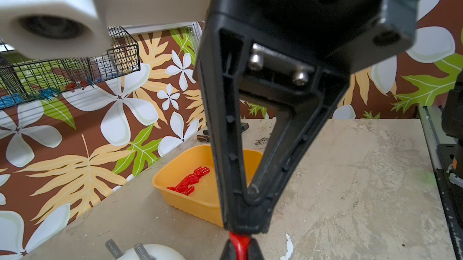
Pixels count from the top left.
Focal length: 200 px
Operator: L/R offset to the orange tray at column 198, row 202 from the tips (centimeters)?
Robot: Left: 7.4 centimeters.
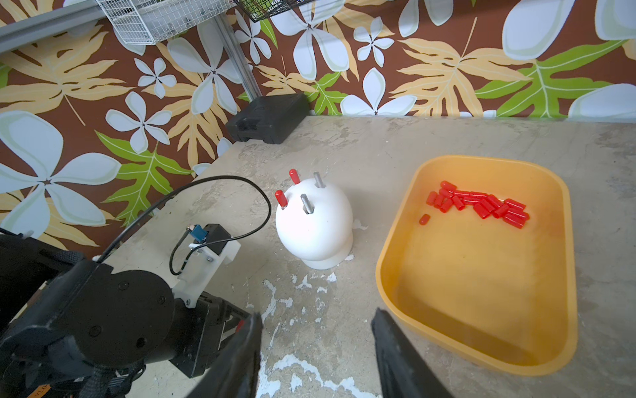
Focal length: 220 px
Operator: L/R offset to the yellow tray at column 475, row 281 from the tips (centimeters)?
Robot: Right: 19.5 centimeters.
